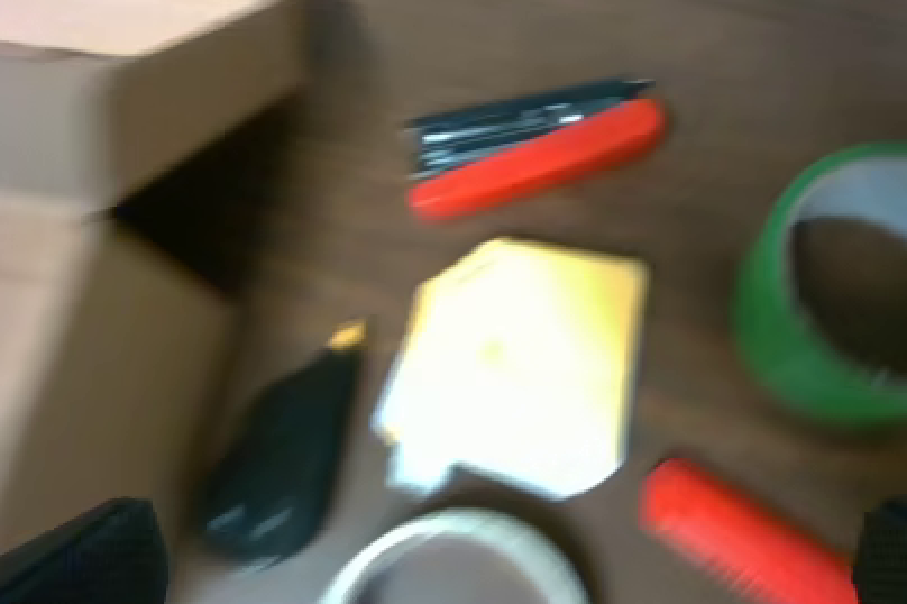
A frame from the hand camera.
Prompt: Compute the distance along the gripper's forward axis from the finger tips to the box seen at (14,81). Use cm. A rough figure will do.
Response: 22 centimeters

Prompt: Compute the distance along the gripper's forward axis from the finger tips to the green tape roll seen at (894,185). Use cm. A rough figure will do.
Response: 18 centimeters

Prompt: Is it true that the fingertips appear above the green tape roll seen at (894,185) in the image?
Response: No

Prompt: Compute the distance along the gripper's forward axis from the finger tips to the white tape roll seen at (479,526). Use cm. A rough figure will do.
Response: 13 centimeters

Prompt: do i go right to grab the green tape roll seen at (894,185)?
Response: Yes

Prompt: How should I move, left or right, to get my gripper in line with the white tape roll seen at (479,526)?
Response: Left

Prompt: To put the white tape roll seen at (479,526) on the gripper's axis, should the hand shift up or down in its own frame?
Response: Down

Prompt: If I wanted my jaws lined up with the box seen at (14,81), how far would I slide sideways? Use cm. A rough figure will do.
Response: Left by 20 centimeters

